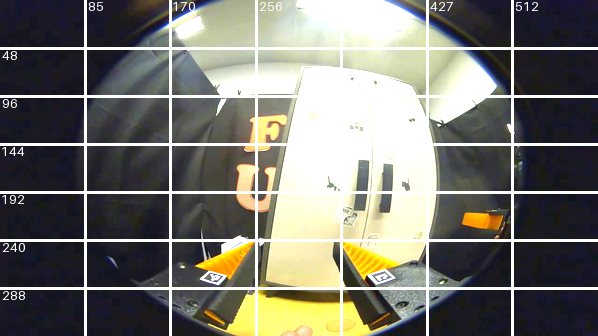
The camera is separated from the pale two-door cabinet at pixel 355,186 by 347 mm.
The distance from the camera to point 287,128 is 414 mm.
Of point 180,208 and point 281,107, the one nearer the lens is point 180,208.
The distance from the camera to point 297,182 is 370 mm.
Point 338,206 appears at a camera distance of 341 mm.
